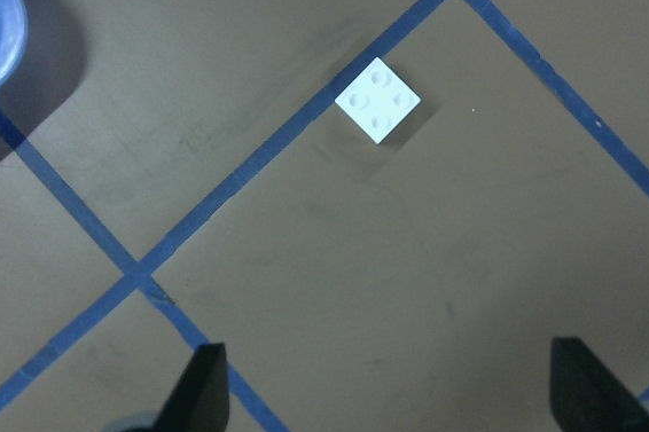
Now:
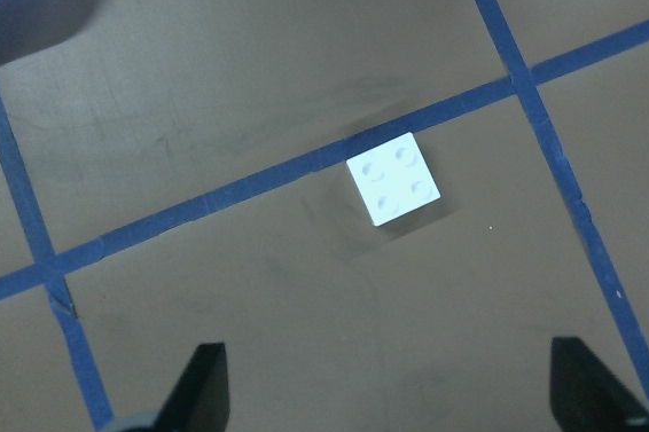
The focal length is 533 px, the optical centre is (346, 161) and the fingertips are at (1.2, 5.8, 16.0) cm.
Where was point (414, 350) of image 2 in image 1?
[446, 230]
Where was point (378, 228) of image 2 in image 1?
[381, 145]
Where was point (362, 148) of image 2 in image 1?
[344, 85]
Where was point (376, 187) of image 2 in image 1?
[366, 112]
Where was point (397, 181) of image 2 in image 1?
[381, 101]
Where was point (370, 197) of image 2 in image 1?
[365, 122]
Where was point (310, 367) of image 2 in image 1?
[368, 274]
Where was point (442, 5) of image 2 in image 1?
out of view
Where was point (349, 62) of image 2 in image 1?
[307, 19]
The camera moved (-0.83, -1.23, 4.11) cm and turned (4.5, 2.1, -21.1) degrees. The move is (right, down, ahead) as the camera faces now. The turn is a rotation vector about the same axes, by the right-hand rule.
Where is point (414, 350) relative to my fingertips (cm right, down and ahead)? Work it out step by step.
In image 1: (446, 230)
Lens distortion: small
With the camera's turn undone = (446, 230) rotated by (-4.5, -2.1, 21.1) degrees = (388, 300)
Disparity in y = 300 − 350 = -50 px
Pixels from centre = 300 − 161 = 139 px
Depth = (focal length × move down − pixels from centre × move ahead) ÷ disparity = (533 × (-1.23) − 139 × 4.11) ÷ (-50) = (-655.59 − 571.29) ÷ (-50) = -1226.88 ÷ (-50) = 24.5 cm
Right of the camera = (x − centre x) × depth ÷ focal length = (414 − 346) × 24.5 ÷ 533 = 3.1 cm
Down from the camera = (y − centre y) × depth ÷ focal length = (350 − 161) × 24.5 ÷ 533 = 8.7 cm
From the fingertips = (right, down, depth) − fingertips = (3.1, 8.7, 24.5) − (1.2, 5.8, 16.0) = (1.9, 2.9, 8.5) cm
If I closed now, would that point be between the fingertips? no
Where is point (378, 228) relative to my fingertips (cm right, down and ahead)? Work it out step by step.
In image 1: (381, 145)
Lens distortion: small
With the camera's turn undone = (381, 145) rotated by (-4.5, -2.1, 21.1) degrees = (358, 196)
Disparity in y = 196 − 228 = -32 px
Pixels from centre = 196 − 161 = 35 px
Depth = (focal length × move down − pixels from centre × move ahead) ÷ disparity = (533 × (-1.23) − 35 × 4.11) ÷ (-32) = (-655.59 − 143.85) ÷ (-32) = -799.44 ÷ (-32) = 25.0 cm
Right of the camera = (x − centre x) × depth ÷ focal length = (378 − 346) × 25.0 ÷ 533 = 1.5 cm
Down from the camera = (y − centre y) × depth ÷ focal length = (228 − 161) × 25.0 ÷ 533 = 3.1 cm
From the fingertips = (right, down, depth) − fingertips = (1.5, 3.1, 25.0) − (1.2, 5.8, 16.0) = (0.3, -2.7, 9.0) cm
If I closed now, would that point be between the fingertips? no
